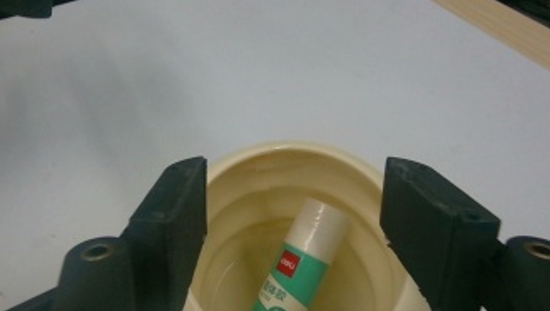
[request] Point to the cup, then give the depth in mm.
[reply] 285,152, 157 millimeters
